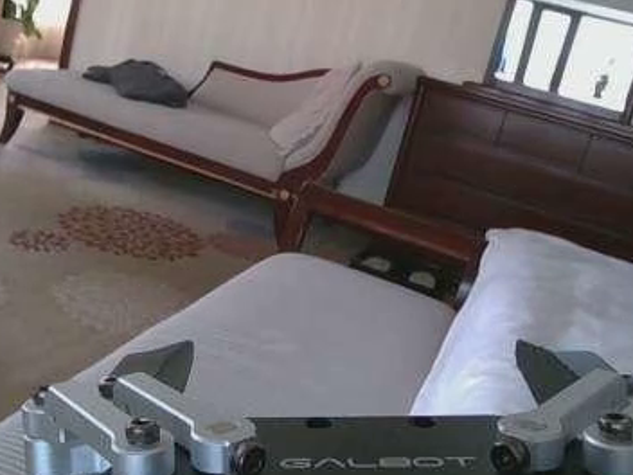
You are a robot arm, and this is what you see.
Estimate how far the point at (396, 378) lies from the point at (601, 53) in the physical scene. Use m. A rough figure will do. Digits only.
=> 2.6
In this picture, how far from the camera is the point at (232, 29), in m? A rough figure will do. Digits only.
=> 3.7
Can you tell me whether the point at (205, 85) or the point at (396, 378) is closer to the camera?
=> point at (396, 378)
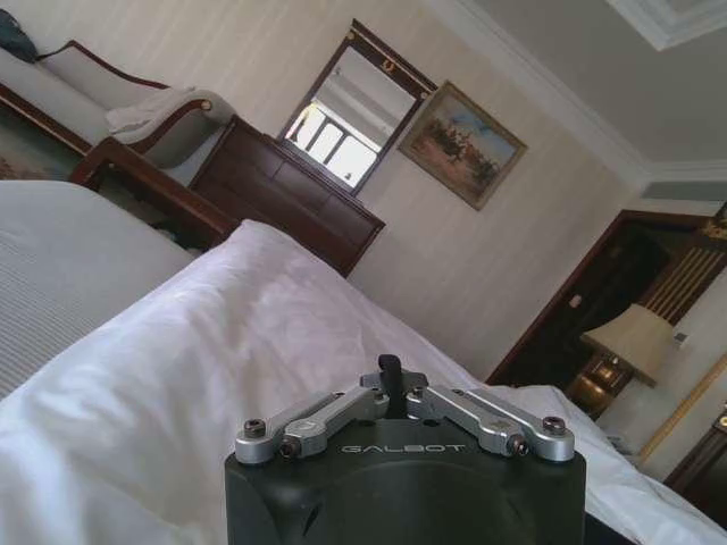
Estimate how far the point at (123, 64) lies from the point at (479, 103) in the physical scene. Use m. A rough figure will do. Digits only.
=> 2.5
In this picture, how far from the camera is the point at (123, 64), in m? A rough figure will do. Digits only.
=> 3.0
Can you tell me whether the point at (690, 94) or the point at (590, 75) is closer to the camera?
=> point at (690, 94)
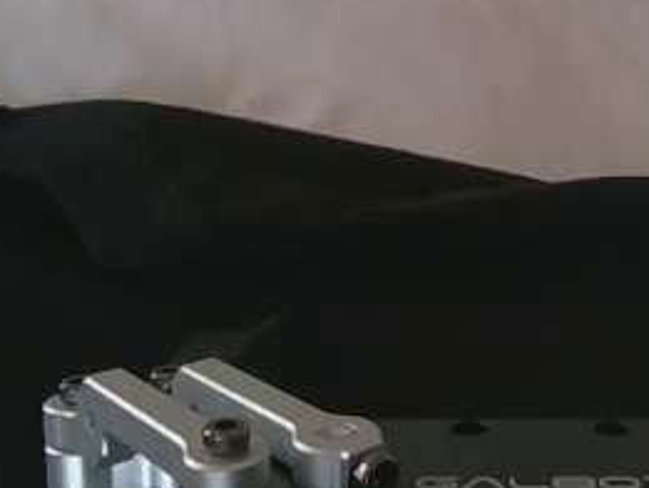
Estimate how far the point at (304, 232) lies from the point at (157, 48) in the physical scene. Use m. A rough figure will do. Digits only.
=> 0.1
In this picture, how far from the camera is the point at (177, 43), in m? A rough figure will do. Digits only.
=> 0.3
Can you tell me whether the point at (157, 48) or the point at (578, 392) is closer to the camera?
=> point at (578, 392)
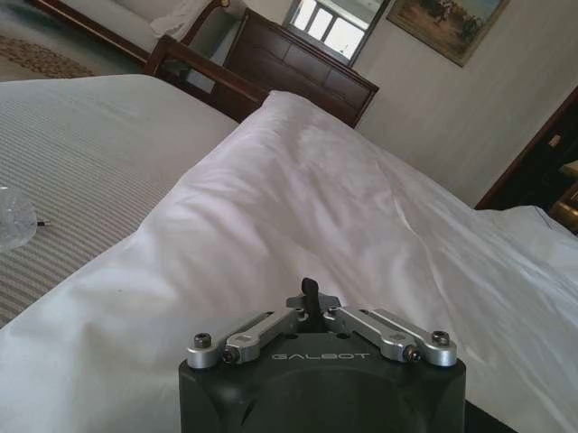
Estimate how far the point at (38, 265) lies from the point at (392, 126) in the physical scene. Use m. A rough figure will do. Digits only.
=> 3.3
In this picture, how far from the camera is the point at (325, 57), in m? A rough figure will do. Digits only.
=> 2.7
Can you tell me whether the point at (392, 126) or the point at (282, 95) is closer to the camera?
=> point at (282, 95)
